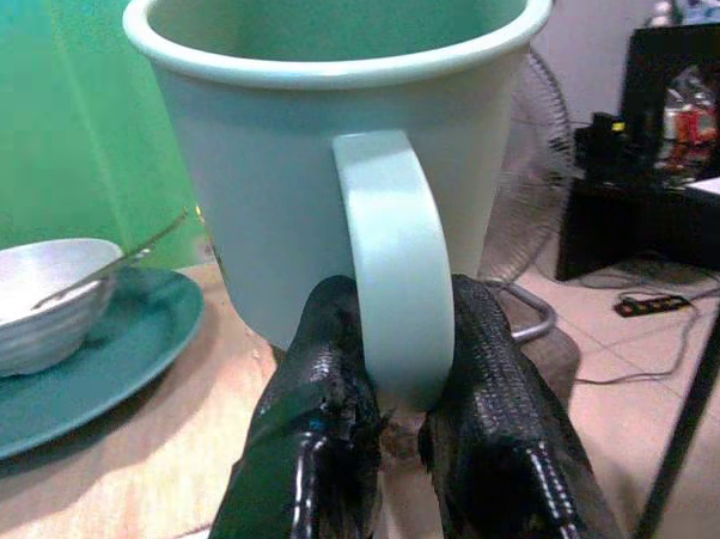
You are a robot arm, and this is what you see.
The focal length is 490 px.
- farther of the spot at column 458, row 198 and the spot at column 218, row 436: The spot at column 218, row 436
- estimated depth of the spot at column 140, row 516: 22.7 cm
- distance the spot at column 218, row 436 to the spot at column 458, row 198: 22.2 cm
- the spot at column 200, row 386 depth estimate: 30.5 cm
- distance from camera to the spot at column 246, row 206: 9.7 cm
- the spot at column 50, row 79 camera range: 39.1 cm
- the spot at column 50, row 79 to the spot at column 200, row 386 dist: 29.1 cm
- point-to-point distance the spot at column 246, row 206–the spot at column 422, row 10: 7.8 cm
